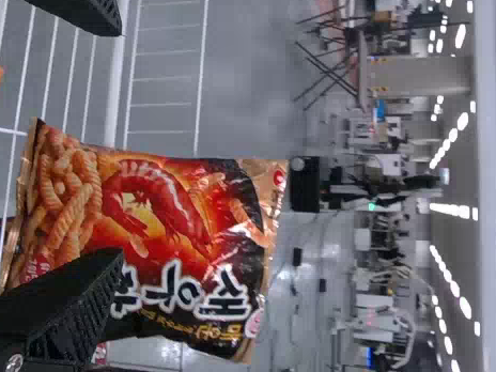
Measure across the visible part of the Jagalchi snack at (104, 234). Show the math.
True span ~ 19.6 cm
Opposite edges: (15, 219), (267, 262)
Apparent span = sqrt((267 - 15)**2 + (262 - 219)**2) = 256 px
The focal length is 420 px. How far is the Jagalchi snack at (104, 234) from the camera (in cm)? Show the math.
Depth = focal length * true span / apparent span = 420 * 19.6 / 256 = 32.2 cm
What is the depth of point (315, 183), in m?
4.080
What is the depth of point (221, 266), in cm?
32.0
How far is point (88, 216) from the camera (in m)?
0.309
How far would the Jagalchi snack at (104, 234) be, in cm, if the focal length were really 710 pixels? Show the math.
Depth = focal length * true span / apparent span = 710 * 19.6 / 256 = 54.4 cm
